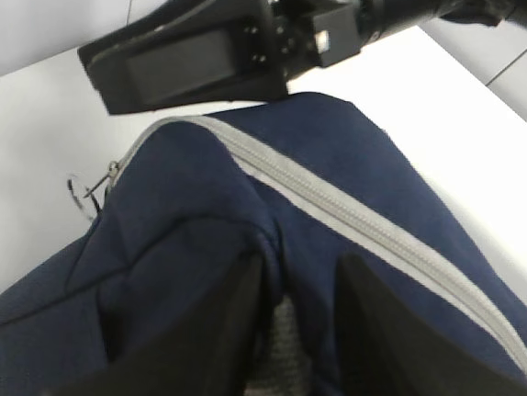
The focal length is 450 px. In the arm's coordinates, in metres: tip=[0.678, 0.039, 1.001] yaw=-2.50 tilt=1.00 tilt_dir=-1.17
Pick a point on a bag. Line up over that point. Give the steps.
Bag: pixel (270, 263)
Spot straight below the gripper: (302, 296)
Offset right in the image ~ -0.013 m
Offset up in the image ~ 0.002 m
Image right, in the arm's axes = (cos(yaw), sin(yaw)) = (cos(-2.50), sin(-2.50)) = (-0.801, -0.598)
Image up, in the arm's axes = (-sin(yaw), cos(yaw)) = (0.598, -0.801)
Move = offset right * image right + offset up * image up = -0.013 * (-0.801, -0.598) + 0.002 * (0.598, -0.801) = (0.012, 0.006) m
Goal = tip + move = (0.678, 0.039) + (0.012, 0.006) = (0.690, 0.045) m
Length of the move = sqrt(0.012**2 + 0.006**2) = 0.013 m
Already lined up (within 0.02 m)? 0.013 < 0.02, so yes
